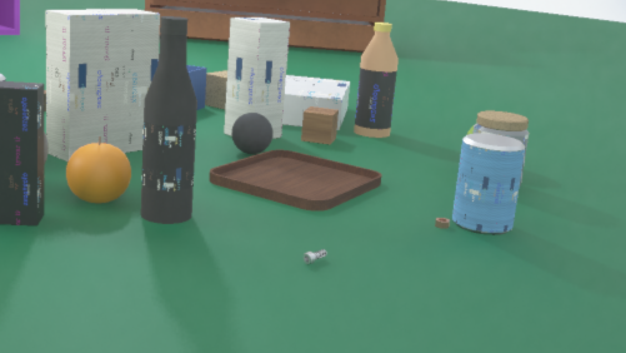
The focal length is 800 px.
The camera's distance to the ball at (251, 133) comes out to 120 centimeters.
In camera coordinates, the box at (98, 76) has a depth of 111 centimeters.
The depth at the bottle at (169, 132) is 88 centimeters.
